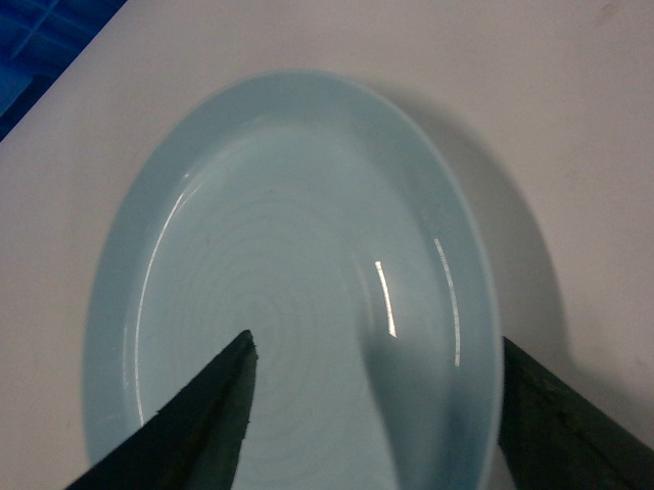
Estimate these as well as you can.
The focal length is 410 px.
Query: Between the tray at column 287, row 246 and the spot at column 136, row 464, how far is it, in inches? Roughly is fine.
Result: 4in
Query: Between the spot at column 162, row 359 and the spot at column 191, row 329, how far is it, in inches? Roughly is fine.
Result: 1in
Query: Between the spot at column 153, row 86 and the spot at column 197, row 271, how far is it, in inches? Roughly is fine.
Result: 5in
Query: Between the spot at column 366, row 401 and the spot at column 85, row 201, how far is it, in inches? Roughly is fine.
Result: 9in
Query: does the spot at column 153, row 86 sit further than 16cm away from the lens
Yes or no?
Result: yes
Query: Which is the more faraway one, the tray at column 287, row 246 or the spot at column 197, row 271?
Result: the spot at column 197, row 271
